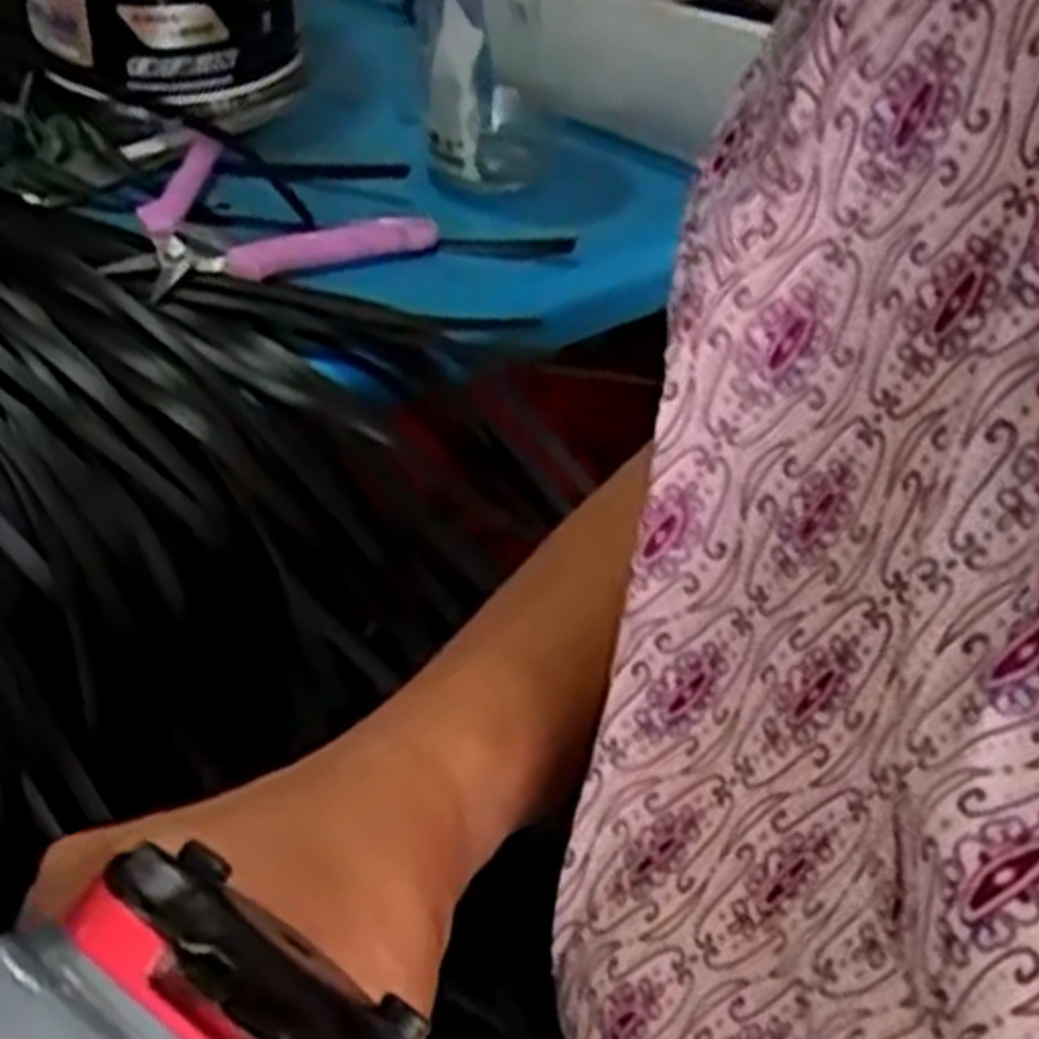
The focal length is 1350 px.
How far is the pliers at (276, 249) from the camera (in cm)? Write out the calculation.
Edge pixels: (105, 270), (434, 222)
True size across the view ~ 15.7 cm
Apparent size = sqrt((434 - 105)**2 + (270 - 222)**2) = 332 px
Depth = focal length * true size / apparent size = 1350 * 15.7 / 332 = 63.8 cm
